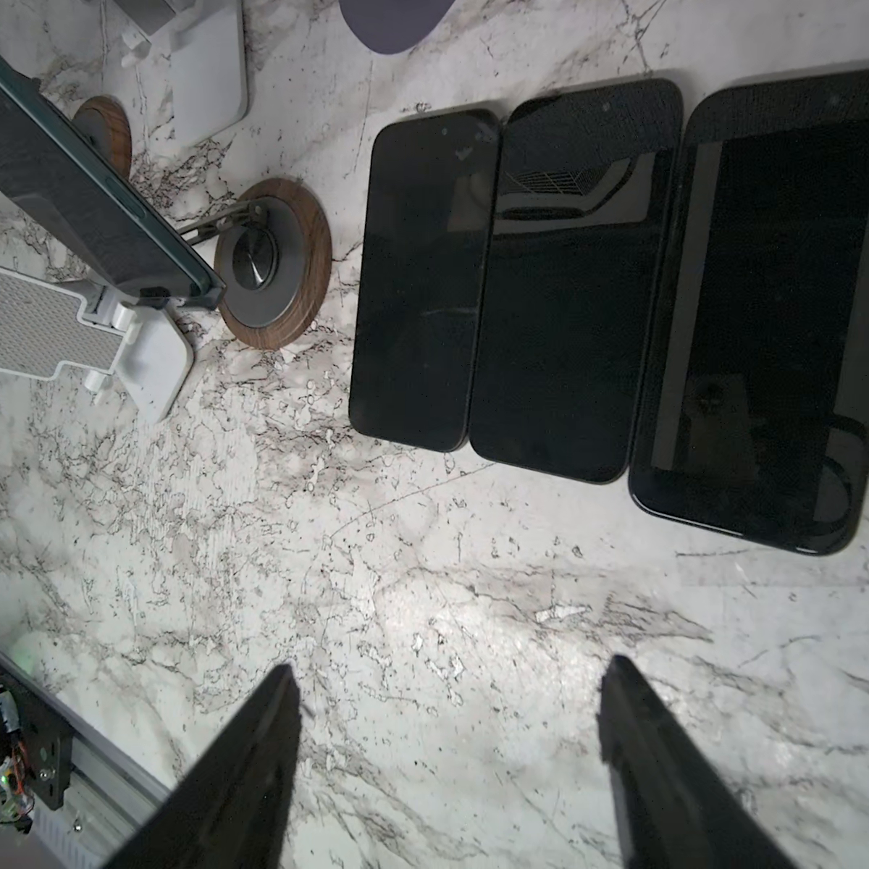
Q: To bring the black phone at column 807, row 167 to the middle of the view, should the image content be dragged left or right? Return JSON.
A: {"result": "left"}
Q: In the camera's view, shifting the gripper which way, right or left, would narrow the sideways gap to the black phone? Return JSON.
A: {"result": "right"}
